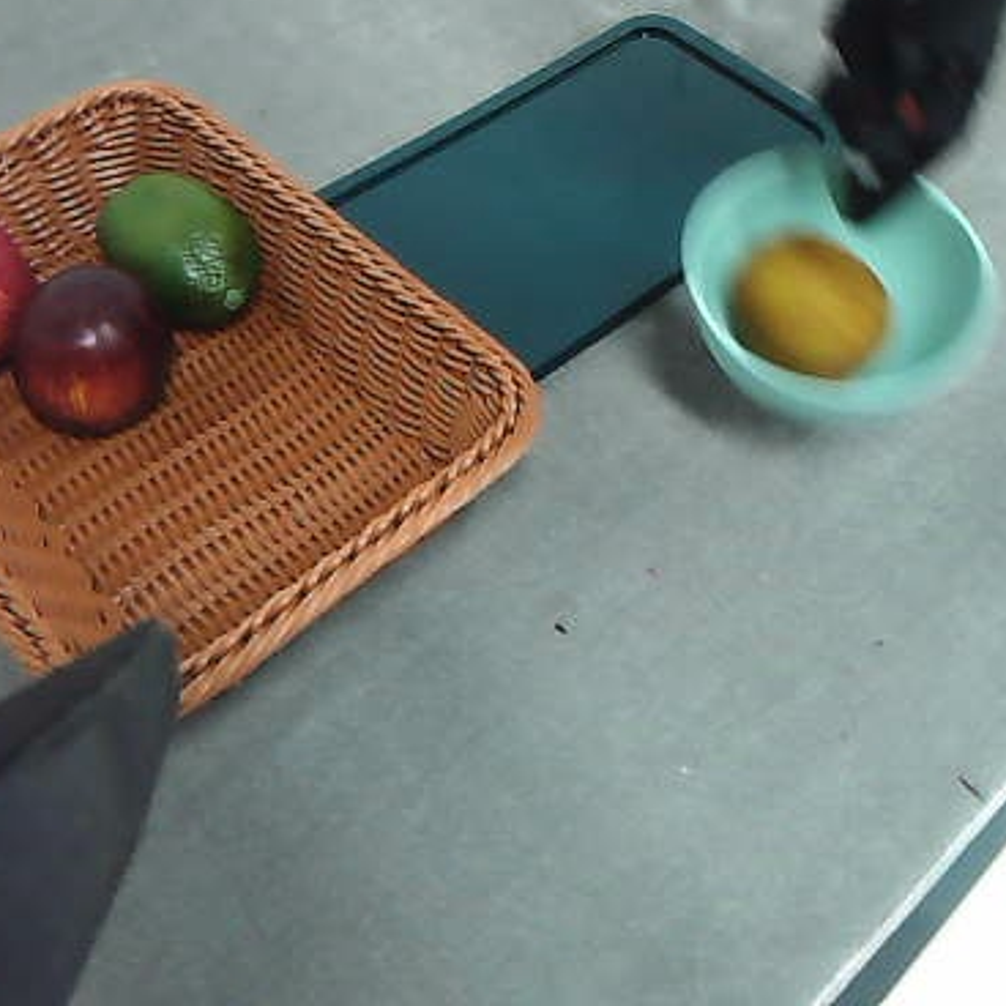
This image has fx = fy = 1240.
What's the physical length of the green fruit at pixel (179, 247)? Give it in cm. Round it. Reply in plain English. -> 7 cm or so.
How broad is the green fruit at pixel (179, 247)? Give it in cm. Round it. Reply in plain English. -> 5 cm
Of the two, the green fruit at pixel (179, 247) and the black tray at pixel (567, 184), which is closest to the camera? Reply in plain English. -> The green fruit, I think.
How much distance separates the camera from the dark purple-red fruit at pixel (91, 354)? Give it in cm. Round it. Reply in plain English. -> The camera is 48 cm from the dark purple-red fruit at pixel (91, 354).
